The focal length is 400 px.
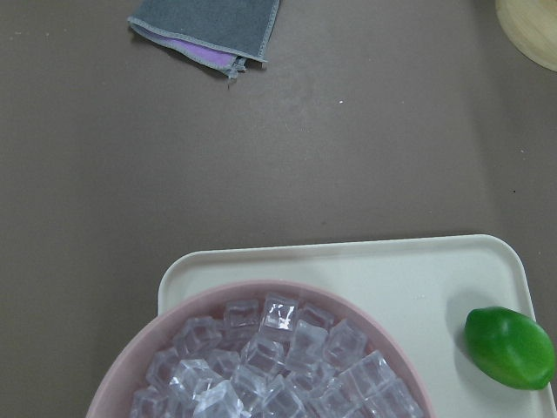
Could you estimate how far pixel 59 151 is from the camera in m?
0.359

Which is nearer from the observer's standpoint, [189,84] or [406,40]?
[189,84]

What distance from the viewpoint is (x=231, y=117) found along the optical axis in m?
0.380

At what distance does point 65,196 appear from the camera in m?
0.349

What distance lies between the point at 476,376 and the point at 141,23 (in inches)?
17.18

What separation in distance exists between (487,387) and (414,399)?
0.444ft

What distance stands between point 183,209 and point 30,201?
5.10 inches

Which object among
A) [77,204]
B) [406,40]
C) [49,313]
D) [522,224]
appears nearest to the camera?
[49,313]

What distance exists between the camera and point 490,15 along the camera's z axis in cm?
43.4

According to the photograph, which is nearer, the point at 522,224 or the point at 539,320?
the point at 539,320

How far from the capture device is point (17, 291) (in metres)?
0.326

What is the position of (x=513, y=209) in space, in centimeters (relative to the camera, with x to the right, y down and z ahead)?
(21.9, 0.2, 37.5)

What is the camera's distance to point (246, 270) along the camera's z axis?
0.340 metres

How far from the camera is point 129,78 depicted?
1.255 ft

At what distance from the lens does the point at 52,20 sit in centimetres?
39.3

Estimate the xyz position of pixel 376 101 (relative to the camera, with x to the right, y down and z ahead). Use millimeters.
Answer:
(95, -104, 396)

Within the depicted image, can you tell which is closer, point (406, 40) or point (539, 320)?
point (539, 320)

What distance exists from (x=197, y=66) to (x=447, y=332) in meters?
0.332

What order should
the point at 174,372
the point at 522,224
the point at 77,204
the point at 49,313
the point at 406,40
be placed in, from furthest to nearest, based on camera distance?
the point at 406,40 > the point at 522,224 > the point at 77,204 > the point at 49,313 > the point at 174,372

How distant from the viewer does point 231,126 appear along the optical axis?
14.85 inches

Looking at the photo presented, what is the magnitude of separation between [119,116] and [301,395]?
285mm

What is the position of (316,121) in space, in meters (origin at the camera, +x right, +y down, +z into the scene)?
(0.035, -0.083, 0.385)

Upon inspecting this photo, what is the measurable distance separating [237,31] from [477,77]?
248 mm
